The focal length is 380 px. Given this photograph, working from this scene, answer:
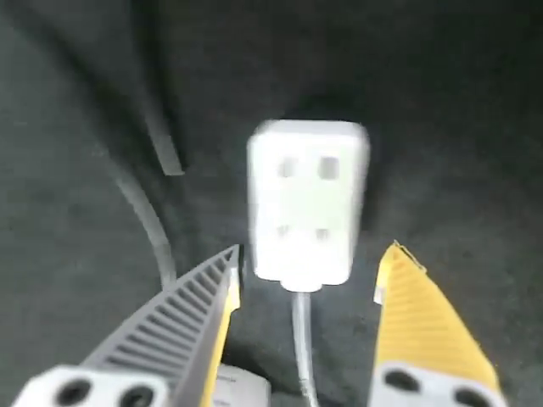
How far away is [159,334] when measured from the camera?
8.9cm

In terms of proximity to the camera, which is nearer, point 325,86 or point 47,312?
point 325,86

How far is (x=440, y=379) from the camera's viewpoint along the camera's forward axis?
72mm

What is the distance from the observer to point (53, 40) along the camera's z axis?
0.130 meters

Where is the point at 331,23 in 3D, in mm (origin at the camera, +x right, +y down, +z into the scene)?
(20, -51, 112)

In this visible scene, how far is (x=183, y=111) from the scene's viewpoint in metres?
0.131

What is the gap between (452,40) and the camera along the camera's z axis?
10.9 cm

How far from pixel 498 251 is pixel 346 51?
84mm

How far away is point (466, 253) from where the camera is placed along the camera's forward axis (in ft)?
0.436

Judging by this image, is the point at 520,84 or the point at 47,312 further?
the point at 47,312

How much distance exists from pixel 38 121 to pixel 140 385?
112 mm

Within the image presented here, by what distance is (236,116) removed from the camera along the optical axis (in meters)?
0.128

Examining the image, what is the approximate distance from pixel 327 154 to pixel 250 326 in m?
0.092

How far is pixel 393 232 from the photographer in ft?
0.441

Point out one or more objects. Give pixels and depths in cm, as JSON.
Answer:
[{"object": "white outlet socket", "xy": [307, 199], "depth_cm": 10.7}]

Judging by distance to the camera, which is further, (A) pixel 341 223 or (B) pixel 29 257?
(B) pixel 29 257

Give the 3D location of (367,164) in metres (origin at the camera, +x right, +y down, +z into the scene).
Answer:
(0.035, -0.011, 0.127)

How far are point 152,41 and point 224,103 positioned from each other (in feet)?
0.097
